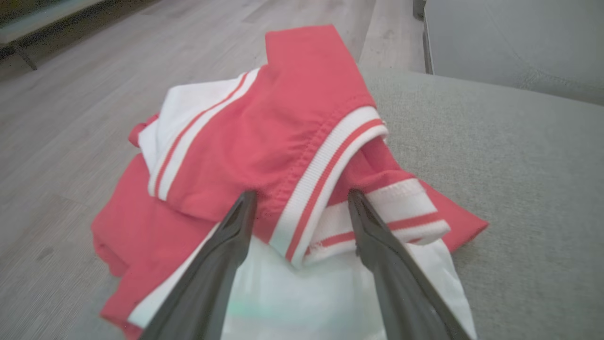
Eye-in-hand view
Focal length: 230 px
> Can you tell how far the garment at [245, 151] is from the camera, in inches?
It's about 4.6 in away.
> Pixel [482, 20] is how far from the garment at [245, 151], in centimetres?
72.5 cm
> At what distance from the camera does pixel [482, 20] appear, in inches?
Estimated at 20.9 in.
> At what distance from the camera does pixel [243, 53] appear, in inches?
I'd say 43.8 in.
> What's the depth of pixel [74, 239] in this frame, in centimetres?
Estimated at 56.5 cm.
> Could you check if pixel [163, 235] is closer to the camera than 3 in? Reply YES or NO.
NO
